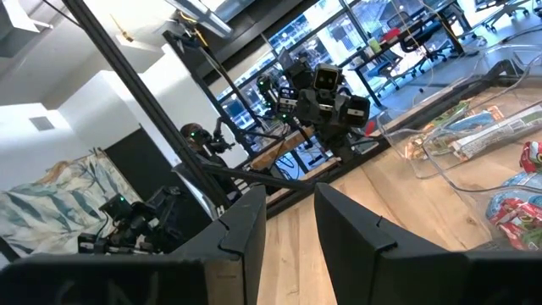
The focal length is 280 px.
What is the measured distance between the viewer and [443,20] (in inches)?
156.40

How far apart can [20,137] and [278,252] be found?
3.590 meters

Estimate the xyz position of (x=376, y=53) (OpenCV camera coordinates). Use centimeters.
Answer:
(160.6, -144.7, 409.3)

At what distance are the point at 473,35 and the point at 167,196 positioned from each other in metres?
4.847

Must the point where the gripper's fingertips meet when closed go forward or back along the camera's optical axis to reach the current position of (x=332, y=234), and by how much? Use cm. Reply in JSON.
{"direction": "back", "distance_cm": 2.4}

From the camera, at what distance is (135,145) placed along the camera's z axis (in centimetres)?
320.6

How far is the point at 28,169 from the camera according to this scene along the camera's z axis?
2.818 meters

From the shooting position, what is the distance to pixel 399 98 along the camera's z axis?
3.838 metres

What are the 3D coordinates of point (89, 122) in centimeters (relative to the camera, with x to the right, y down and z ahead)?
(-222.7, -35.4, 340.2)

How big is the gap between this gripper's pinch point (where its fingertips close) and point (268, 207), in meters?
0.731

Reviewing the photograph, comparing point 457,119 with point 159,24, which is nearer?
point 457,119

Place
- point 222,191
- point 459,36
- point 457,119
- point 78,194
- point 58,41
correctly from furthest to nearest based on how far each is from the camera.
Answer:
point 459,36 → point 58,41 → point 78,194 → point 222,191 → point 457,119

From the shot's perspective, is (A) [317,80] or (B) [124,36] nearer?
(A) [317,80]

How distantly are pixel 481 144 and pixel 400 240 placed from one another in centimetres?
49.2

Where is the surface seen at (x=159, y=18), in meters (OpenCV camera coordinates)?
(-1.299, -1.582, 3.268)

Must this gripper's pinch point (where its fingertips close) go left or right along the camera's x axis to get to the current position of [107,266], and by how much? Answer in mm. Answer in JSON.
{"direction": "left", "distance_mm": 30}

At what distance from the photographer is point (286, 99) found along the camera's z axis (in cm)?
56.1

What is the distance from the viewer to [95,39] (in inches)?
26.25

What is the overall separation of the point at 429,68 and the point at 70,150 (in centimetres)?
505.7

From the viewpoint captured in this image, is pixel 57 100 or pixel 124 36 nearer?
pixel 124 36

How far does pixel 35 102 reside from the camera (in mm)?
3352

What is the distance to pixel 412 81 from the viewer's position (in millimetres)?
4119

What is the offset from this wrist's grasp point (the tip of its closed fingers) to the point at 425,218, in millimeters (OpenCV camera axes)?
(220, 80, 294)

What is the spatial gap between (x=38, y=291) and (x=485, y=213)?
40.8 centimetres

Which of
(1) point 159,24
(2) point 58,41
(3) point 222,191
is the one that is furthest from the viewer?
(1) point 159,24

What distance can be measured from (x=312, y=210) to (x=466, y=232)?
354 mm

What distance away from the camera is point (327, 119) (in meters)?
0.580
